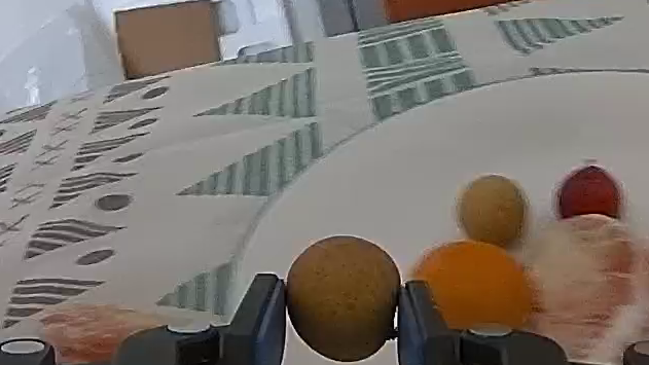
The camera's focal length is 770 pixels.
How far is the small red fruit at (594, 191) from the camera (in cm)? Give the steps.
Real span ≈ 2.3 cm
Edge pixels: (556, 192), (621, 191)
Span in pixels = √((621 − 556)² + (192 − 191)²) = 65 px
Distance from the camera = focal length × real span / span in pixels = 770 × 2.3 / 65 = 27.2 cm
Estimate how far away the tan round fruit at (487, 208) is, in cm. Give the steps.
Real span ≈ 2.7 cm
Edge pixels: (456, 199), (528, 220)
Span in pixels = √((528 − 456)² + (220 − 199)²) = 75 px
Distance from the camera = focal length × real span / span in pixels = 770 × 2.7 / 75 = 27.7 cm
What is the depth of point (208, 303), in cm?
28.4
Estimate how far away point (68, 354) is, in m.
0.25
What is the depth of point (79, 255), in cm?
33.2
